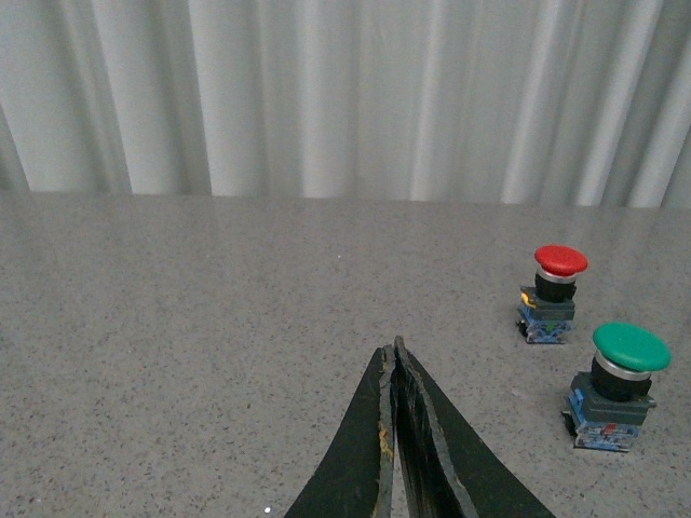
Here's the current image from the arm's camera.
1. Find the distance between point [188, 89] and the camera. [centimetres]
Roughly 62.4 centimetres from the viewpoint.
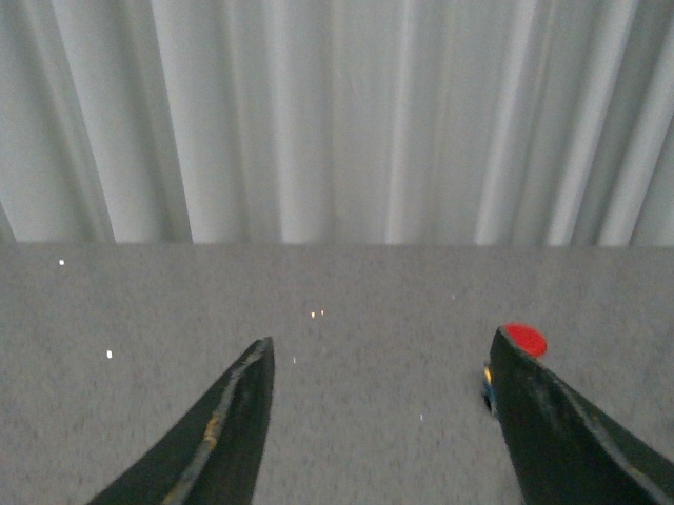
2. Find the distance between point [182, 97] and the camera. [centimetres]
Roughly 56.6 centimetres from the viewpoint.
